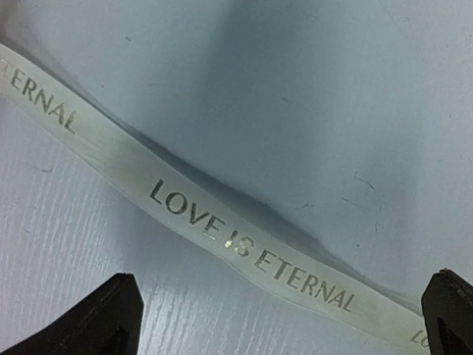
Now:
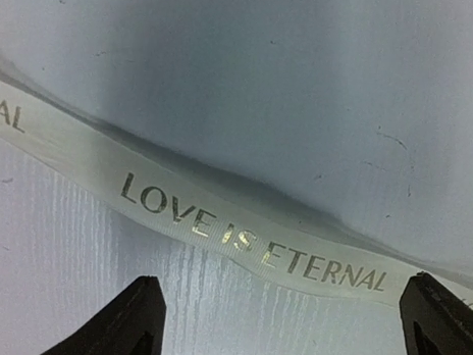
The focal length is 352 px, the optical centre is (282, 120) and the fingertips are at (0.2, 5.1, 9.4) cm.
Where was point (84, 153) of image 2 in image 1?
[123, 158]
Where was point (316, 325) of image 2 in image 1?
[290, 338]
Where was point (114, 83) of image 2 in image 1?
[158, 108]
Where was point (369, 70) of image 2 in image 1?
[353, 128]
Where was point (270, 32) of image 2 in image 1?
[282, 91]
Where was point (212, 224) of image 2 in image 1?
[220, 229]
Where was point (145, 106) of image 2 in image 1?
[180, 129]
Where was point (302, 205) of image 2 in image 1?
[291, 226]
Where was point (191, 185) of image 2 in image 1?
[208, 195]
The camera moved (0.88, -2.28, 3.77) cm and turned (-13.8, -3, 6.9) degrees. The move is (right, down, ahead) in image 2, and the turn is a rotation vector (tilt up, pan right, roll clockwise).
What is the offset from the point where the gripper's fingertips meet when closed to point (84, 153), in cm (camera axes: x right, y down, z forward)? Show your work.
Same point in image 1: (123, 158)
Lens distortion: too large to triangulate
Estimated depth ~ 11.4 cm
Right of the camera ~ -7.2 cm
Down from the camera ~ 1.2 cm
Offset = (right, down, depth) - fingertips = (-7.2, 1.2, 11.4) - (0.2, 5.1, 9.4) = (-7.4, -3.9, 2.0) cm
Is that point where the fingertips would close? no
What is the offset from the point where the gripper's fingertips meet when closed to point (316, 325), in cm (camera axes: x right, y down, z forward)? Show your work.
Same point in image 1: (290, 338)
Lens distortion: large, but it mostly cancels out here
Without the rotation = (290, 338) rotated by (13.8, 3, -6.9) degrees = (325, 232)
Parallax in y = 232 - 325 = -93 px
Pixels from centre = 232 - 120 = 112 px
Depth = (focal length * move down - pixels from centre * move ahead) / parallax = (352 * (-2.28) - 112 * 3.77) / (-93) = (-802.56 - 422.24) / (-93) = -1224.8 / (-93) = 13.2 cm
Right of the camera ~ 1.5 cm
Down from the camera ~ 8.8 cm
Offset = (right, down, depth) - fingertips = (1.5, 8.8, 13.2) - (0.2, 5.1, 9.4) = (1.3, 3.7, 3.8) cm
Is that point where the fingertips would close? no
